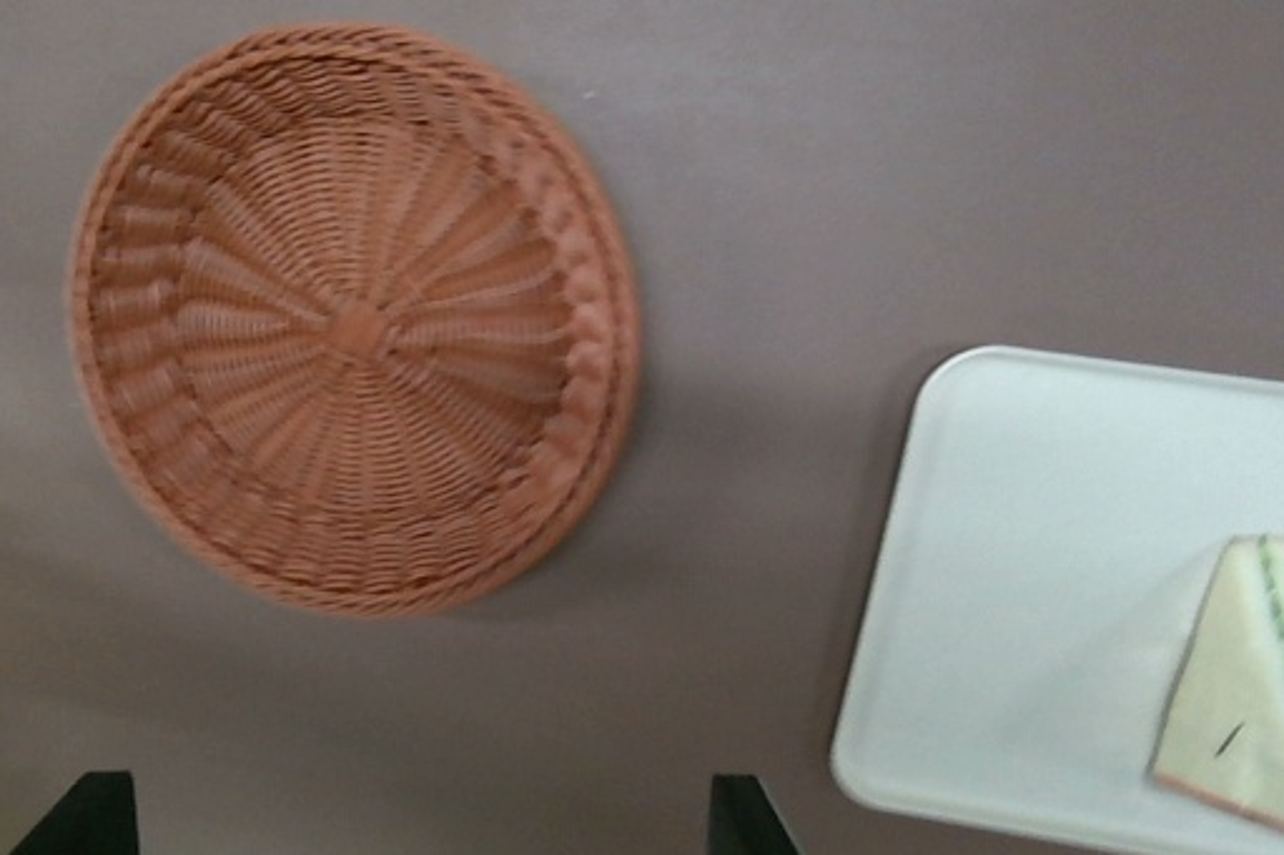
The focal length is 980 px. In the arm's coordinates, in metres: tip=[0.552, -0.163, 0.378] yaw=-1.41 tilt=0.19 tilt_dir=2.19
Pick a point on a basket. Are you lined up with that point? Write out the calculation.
Basket: pixel (354, 319)
Where the gripper would land: (590, 420)
Gap right in the image ≈ -0.128 m
Gap up in the image ≈ 0.044 m
Image right, in the arm's axes = (cos(yaw), sin(yaw)) = (cos(-1.41), sin(-1.41)) = (0.160, -0.987)
Image up, in the arm's axes = (-sin(yaw), cos(yaw)) = (0.987, 0.160)
Move = gap right * image right + gap up * image up = -0.128 * (0.160, -0.987) + 0.044 * (0.987, 0.160) = (0.023, 0.133) m
Goal = tip + move = (0.552, -0.163) + (0.023, 0.133) = (0.575, -0.030) m
Distance to move = sqrt(0.023^2 + 0.133^2) = 0.135 m
Lined up (within 0.02 m)? 0.135 >= 0.02, so no
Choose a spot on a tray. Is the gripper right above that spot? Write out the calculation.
Tray: pixel (1021, 590)
Where the gripper would land: (590, 420)
Gap right in the image ≈ 0.226 m
Gap up in the image ≈ -0.094 m
Image right, in the arm's axes = (cos(yaw), sin(yaw)) = (cos(-1.41), sin(-1.41)) = (0.160, -0.987)
Image up, in the arm's axes = (-sin(yaw), cos(yaw)) = (0.987, 0.160)
Move = gap right * image right + gap up * image up = 0.226 * (0.160, -0.987) + (-0.094) * (0.987, 0.160) = (-0.057, -0.238) m
Goal = tip + move = (0.552, -0.163) + (-0.057, -0.238) = (0.495, -0.401) m
Distance to move = sqrt((-0.057)^2 + (-0.238)^2) = 0.245 m
Lined up (within 0.02 m)? 0.245 >= 0.02, so no
